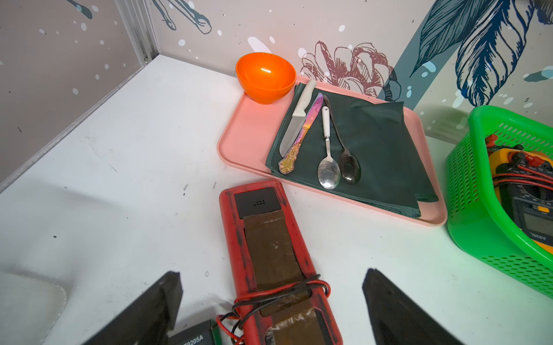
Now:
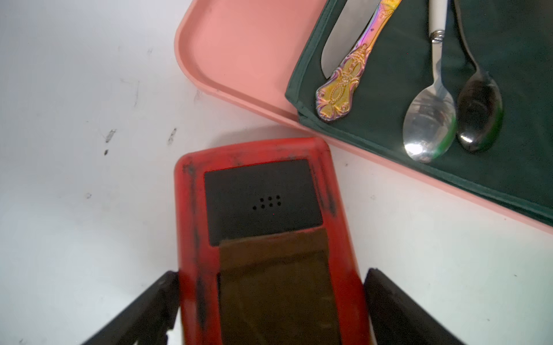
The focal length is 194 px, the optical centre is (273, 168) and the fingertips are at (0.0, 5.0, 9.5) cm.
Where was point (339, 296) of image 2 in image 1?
[290, 233]
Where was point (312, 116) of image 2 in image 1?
[277, 172]
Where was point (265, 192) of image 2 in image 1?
[258, 199]
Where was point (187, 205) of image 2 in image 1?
[228, 205]
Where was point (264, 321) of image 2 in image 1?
[263, 243]
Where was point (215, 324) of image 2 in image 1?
[245, 245]
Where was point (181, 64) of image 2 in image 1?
[219, 154]
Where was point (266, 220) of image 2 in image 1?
[260, 208]
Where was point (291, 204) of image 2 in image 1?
[268, 203]
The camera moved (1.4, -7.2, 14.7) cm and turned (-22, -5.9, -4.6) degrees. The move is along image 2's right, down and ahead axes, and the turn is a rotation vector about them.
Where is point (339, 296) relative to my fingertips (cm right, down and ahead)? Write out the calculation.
In image 1: (290, 233)
Lens distortion: small
Corrected for the turn = (290, 233) rotated by (22, 5.9, 4.6) degrees = (307, 158)
Parallax in y = 158 − 296 = -138 px
Pixels from centre = 158 − 168 = -10 px
Depth = (focal length × move down − pixels from centre × move ahead) / parallax = (194 × (-7.2) − (-10) × 14.7) / (-138) = (-1396.8 − (-147)) / (-138) = -1249.8 / (-138) = 9.1 cm
Right of the camera ≈ 3.1 cm
Down from the camera ≈ 5.6 cm
From the fingertips = (right, down, depth) − fingertips = (3.1, 5.6, 9.1) − (0.0, 5.0, 9.5) = (3.1, 0.6, -0.4) cm
Would closing now pinch that exact spot? maybe
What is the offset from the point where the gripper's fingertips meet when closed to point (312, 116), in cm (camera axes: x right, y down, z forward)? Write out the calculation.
In image 1: (277, 172)
Lens distortion: small, but non-square pixels can throw off triangulation
Estimated depth ≈ 13.1 cm
Right of the camera ≈ 2.6 cm
Down from the camera ≈ -3.3 cm
From the fingertips = (right, down, depth) − fingertips = (2.6, -3.3, 13.1) − (0.0, 5.0, 9.5) = (2.6, -8.3, 3.6) cm
Would closing now pinch that exact spot? no
